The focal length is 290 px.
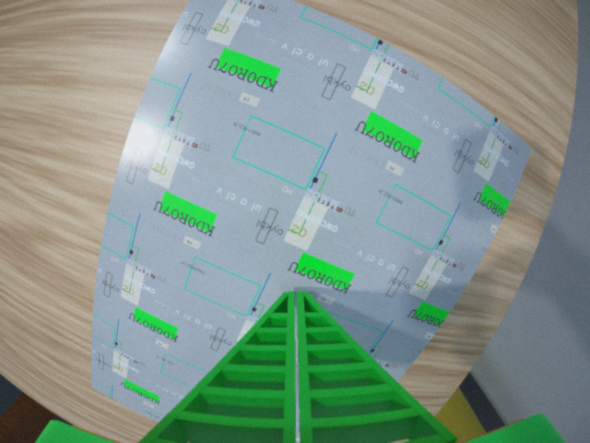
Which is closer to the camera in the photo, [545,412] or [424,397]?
[424,397]

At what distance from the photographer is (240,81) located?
0.324 ft

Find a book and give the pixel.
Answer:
[289, 197]

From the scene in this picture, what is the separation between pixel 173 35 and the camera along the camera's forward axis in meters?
0.09

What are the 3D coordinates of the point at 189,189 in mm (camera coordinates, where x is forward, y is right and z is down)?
(109, -42, -13)

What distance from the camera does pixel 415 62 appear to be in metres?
0.10

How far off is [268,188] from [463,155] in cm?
8.3

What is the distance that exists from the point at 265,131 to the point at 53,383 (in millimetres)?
286

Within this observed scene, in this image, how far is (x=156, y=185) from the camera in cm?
10.8

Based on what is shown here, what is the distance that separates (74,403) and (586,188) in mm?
790

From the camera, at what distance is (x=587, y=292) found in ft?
0.95

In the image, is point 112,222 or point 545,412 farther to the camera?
point 545,412

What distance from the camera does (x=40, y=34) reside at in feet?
0.33

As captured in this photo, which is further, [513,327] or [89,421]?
[513,327]

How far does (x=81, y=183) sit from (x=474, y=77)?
0.21 metres

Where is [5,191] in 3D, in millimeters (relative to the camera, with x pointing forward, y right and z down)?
(125, -199, -21)

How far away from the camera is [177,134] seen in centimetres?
10.3

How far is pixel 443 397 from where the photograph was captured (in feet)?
0.54
